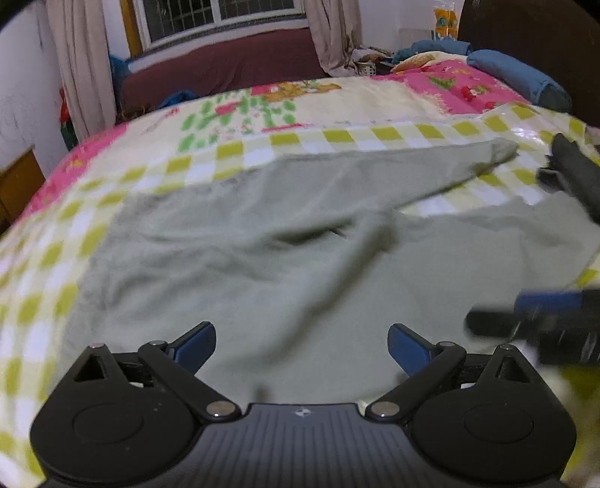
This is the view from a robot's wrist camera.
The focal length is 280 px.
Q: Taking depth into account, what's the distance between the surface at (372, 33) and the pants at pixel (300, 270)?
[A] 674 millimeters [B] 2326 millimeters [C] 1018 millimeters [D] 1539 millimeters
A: B
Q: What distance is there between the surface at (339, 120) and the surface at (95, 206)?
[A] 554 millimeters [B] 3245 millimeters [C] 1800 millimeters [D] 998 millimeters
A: A
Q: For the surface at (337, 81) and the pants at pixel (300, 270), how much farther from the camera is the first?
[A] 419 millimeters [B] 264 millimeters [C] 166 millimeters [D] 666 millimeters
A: D
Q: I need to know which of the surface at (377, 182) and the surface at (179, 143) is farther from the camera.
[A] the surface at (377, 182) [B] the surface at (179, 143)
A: B
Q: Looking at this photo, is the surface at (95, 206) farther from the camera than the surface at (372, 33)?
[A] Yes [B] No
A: B
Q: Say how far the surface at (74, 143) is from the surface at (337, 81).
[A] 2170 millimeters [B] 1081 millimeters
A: A
